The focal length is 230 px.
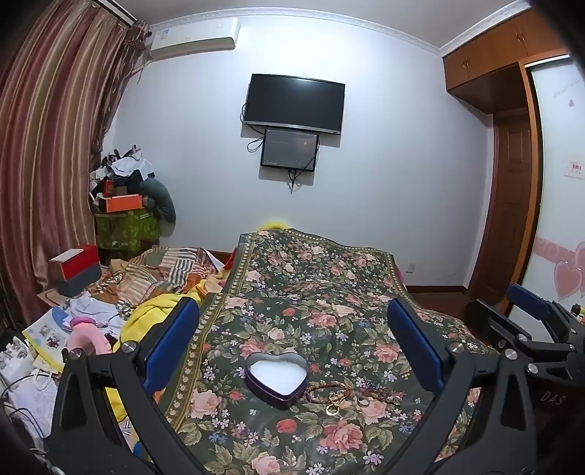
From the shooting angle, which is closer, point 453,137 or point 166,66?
point 166,66

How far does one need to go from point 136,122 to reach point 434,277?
3258 millimetres

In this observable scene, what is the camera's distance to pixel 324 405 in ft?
0.87

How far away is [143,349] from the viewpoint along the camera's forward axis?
2.53 inches

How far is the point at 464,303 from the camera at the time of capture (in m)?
1.75

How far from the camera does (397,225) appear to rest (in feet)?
5.86

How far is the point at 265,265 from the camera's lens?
824 mm

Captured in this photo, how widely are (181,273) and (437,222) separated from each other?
207.0 centimetres

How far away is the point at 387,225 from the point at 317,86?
1.27 m

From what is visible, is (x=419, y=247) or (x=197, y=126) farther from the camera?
(x=419, y=247)

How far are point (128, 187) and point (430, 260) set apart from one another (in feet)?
8.70

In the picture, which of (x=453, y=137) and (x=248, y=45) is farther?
(x=453, y=137)

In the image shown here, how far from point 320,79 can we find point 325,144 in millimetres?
536

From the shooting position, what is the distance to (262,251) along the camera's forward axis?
2.888 feet

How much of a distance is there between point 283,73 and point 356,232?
144.7 cm

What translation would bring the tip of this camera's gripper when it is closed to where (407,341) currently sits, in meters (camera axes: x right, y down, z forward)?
(0.054, 0.015, -0.043)

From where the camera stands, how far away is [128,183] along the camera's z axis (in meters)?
1.25

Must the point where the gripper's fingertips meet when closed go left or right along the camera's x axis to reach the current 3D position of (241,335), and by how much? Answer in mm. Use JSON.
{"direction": "left", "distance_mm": 102}

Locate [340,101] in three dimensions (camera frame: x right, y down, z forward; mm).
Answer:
(359, -1028, 1465)

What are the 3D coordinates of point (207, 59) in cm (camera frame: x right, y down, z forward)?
(-74.4, -152.4, 139.0)

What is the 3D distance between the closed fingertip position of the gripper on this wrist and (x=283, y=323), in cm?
35.7

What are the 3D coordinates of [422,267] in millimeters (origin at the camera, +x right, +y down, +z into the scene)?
(1248, 308, 1904)

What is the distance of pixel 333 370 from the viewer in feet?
1.14

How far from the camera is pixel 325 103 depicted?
1.47m

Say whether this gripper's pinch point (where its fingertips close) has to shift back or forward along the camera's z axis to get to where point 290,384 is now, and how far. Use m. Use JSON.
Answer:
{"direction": "forward", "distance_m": 0.140}
